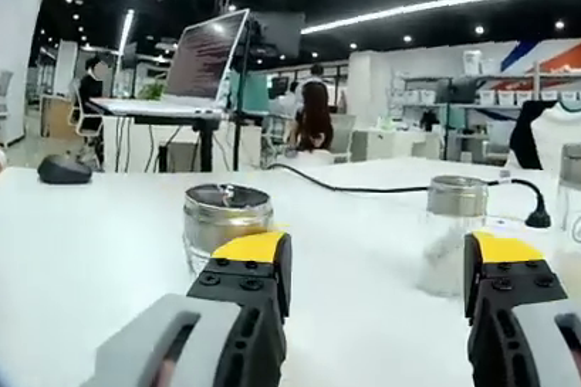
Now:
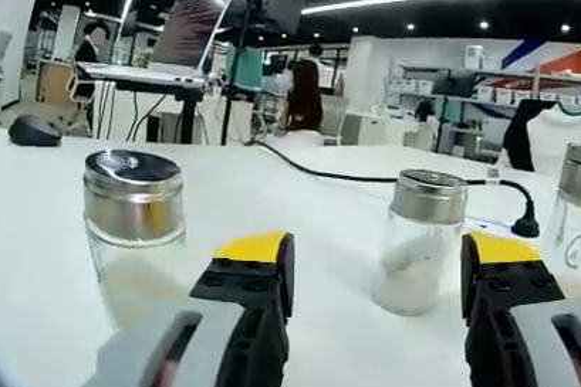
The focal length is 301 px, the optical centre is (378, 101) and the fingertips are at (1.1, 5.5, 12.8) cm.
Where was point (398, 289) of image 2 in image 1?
[439, 275]
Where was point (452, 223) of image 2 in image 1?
[477, 215]
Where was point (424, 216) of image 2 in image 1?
[456, 211]
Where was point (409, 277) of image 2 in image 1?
[448, 263]
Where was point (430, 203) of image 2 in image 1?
[461, 200]
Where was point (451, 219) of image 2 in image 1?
[476, 212]
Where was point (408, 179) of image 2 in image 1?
[439, 184]
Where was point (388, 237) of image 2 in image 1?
[428, 232]
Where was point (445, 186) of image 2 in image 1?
[470, 186]
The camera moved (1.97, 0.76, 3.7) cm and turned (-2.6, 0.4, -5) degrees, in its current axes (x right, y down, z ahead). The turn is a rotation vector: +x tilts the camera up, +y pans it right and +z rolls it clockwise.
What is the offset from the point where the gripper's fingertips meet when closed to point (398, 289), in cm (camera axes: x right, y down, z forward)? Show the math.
Match in image 1: (439, 275)
Lens distortion: too large to triangulate
Estimated depth ≈ 15.2 cm
Right of the camera ≈ 1.2 cm
Down from the camera ≈ 11.1 cm
From the fingertips = (right, down, depth) − fingertips = (1.2, 11.1, 15.2) − (1.1, 5.5, 12.8) = (0.1, 5.6, 2.4) cm
Would the fingertips close on that exact spot? no
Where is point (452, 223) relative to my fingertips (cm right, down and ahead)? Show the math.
Match in image 1: (477, 215)
Lens distortion: too large to triangulate
Estimated depth ≈ 15.5 cm
Right of the camera ≈ 4.2 cm
Down from the camera ≈ 6.8 cm
From the fingertips = (right, down, depth) − fingertips = (4.2, 6.8, 15.5) − (1.1, 5.5, 12.8) = (3.1, 1.3, 2.7) cm
Would the fingertips close on that exact spot? no
